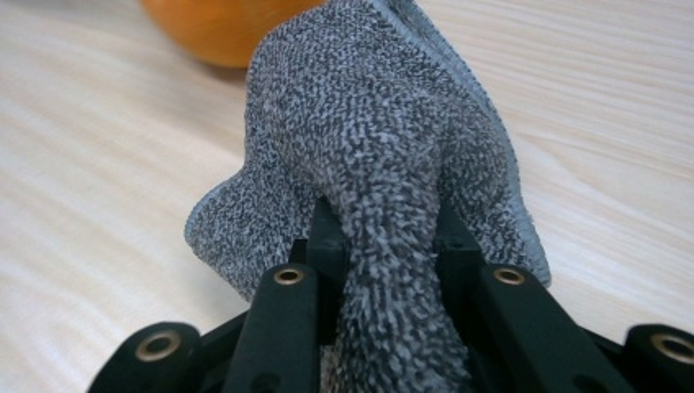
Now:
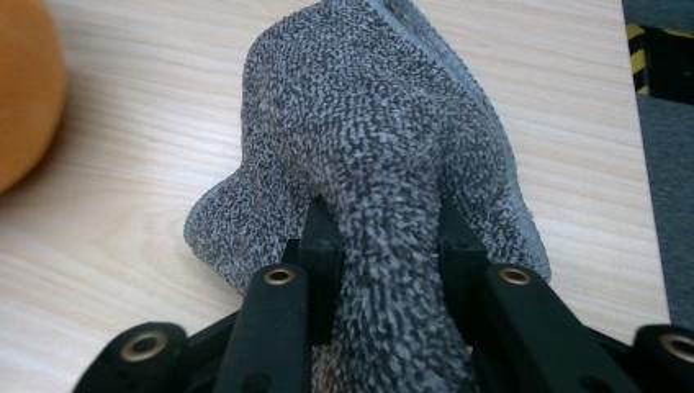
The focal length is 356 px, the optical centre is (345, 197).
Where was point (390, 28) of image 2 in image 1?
moved
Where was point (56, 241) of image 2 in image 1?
hidden
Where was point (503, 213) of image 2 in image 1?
moved
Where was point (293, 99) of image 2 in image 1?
moved
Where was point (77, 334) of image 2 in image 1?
hidden
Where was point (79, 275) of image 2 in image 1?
hidden
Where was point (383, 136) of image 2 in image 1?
moved
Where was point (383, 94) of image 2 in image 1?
moved
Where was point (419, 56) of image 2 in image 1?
moved
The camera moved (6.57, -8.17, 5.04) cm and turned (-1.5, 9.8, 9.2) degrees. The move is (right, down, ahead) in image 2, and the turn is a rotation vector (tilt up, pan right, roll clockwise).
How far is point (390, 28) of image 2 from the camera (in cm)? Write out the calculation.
Same point in image 1: it moved, so can't triangulate
Depth by eye ≈ 12.0 cm
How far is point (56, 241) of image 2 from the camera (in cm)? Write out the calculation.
Same point in image 1: hidden, so can't triangulate
Depth by eye ≈ 16.1 cm
